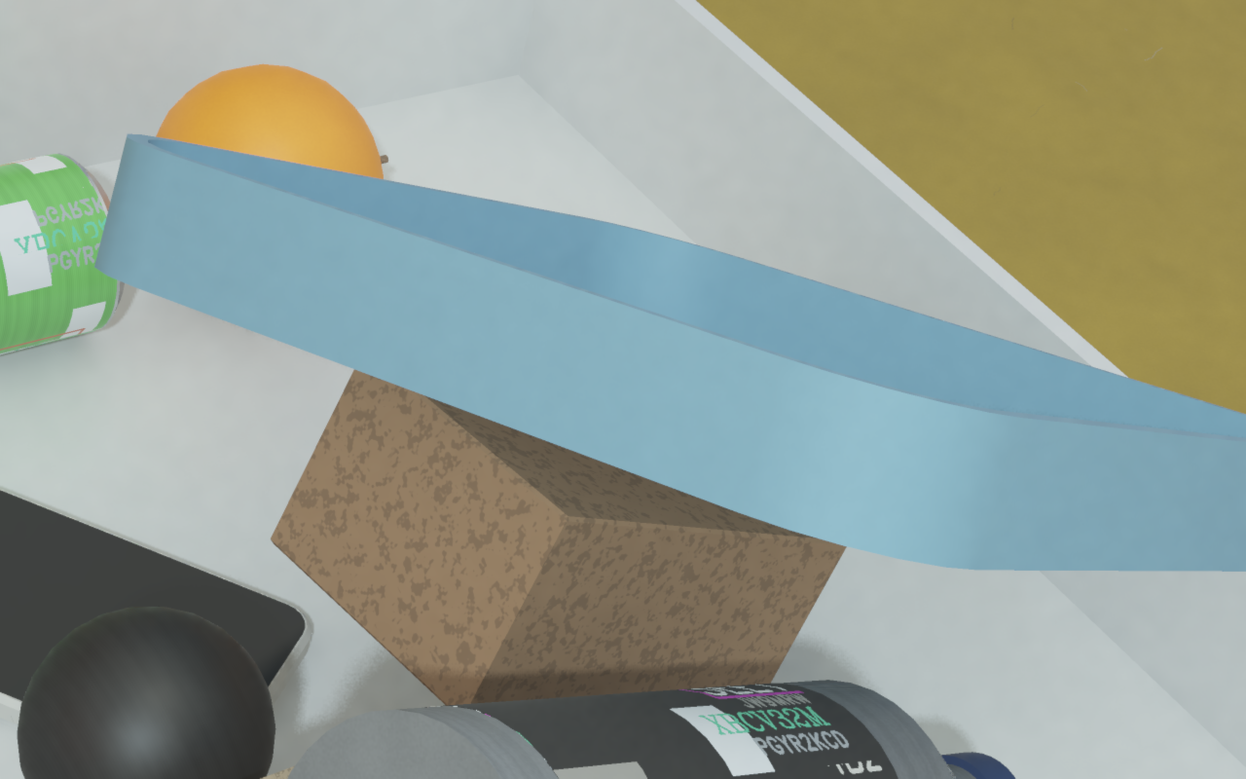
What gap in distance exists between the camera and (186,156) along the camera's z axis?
668 mm

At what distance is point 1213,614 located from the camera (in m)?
0.782

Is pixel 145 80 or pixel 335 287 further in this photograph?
pixel 145 80

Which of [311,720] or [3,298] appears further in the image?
[3,298]

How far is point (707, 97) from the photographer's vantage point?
905mm

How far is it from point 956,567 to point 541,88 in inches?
18.63

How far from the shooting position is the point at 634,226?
929 mm

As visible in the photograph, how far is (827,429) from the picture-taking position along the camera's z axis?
0.524 meters

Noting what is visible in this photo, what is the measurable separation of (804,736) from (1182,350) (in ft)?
1.360

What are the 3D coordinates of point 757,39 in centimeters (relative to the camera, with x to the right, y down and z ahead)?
(5.1, -13.3, 104.9)

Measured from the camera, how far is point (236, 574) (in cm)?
75.7

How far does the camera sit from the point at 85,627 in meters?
0.610

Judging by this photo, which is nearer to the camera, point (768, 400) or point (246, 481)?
point (768, 400)

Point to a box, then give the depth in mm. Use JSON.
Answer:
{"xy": [536, 559], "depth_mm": 595}

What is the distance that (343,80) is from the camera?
934mm

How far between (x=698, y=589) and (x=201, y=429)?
21.5 cm

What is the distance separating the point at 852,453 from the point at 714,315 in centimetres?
30.1

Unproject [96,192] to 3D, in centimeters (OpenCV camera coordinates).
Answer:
(-15.1, -5.6, 79.1)
